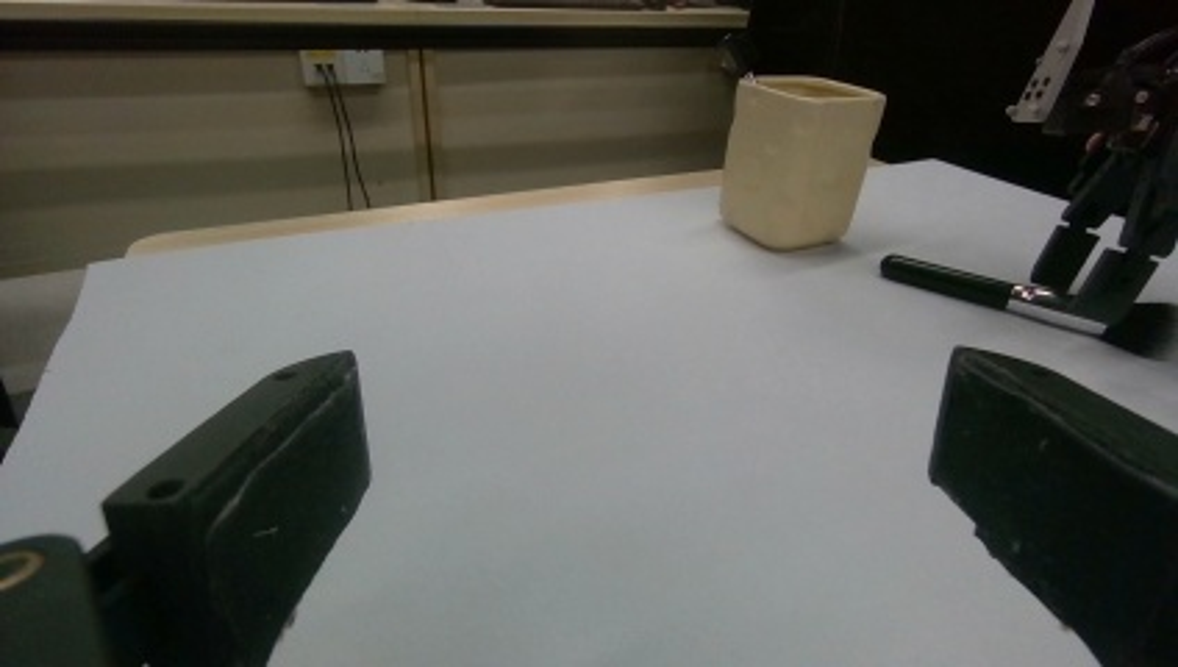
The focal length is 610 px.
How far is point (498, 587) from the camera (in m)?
0.20
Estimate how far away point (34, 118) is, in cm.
110.4
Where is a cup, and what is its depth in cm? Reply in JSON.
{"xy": [804, 157], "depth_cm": 40.0}
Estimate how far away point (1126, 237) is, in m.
0.32
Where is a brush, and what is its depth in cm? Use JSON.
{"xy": [976, 287], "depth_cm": 38.4}
